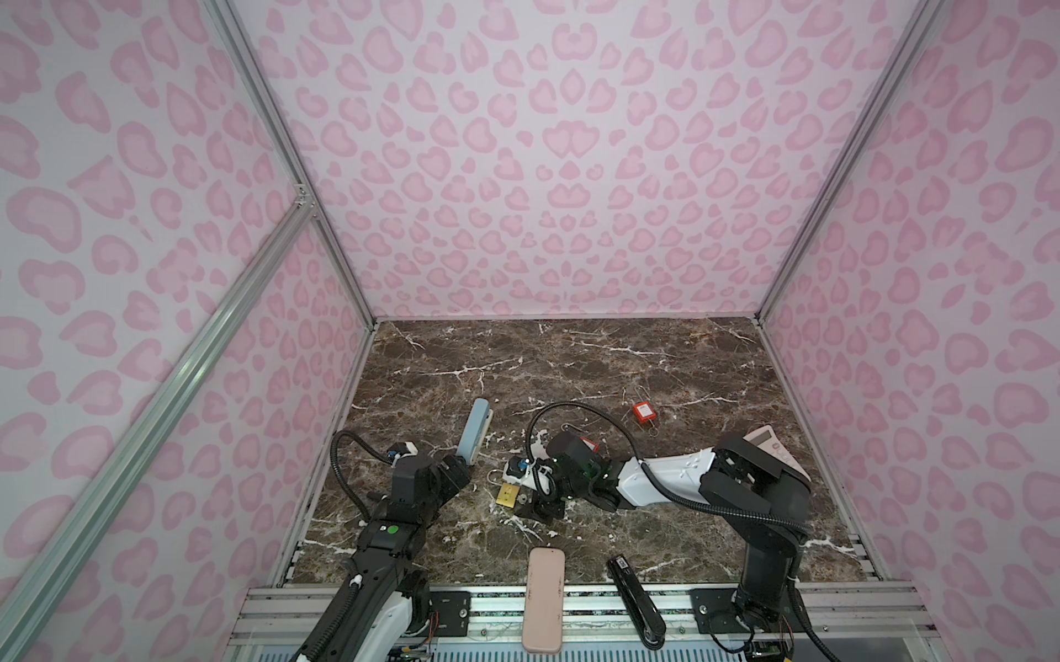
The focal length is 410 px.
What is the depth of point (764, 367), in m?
1.108
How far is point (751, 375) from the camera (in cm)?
109.7
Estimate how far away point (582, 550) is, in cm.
82.3
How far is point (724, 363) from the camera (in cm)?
112.3
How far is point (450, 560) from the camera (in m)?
0.812
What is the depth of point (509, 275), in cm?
115.7
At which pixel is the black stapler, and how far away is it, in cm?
(650, 624), 69.0 cm
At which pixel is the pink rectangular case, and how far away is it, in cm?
(544, 613), 72.4 cm
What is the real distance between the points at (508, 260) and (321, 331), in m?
0.508
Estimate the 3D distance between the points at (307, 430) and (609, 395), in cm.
73.1
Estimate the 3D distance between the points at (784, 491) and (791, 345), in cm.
79.6
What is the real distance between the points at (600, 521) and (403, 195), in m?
0.857
